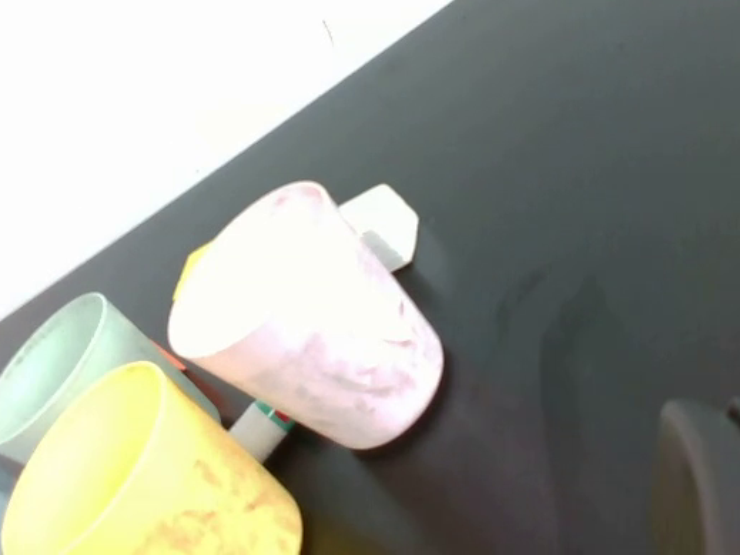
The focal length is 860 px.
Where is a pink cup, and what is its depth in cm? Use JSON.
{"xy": [314, 320], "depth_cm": 24.3}
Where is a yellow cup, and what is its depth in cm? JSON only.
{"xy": [150, 475], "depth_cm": 22.7}
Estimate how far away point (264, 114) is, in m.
0.524
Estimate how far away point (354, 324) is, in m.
0.253
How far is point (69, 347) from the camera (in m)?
0.343
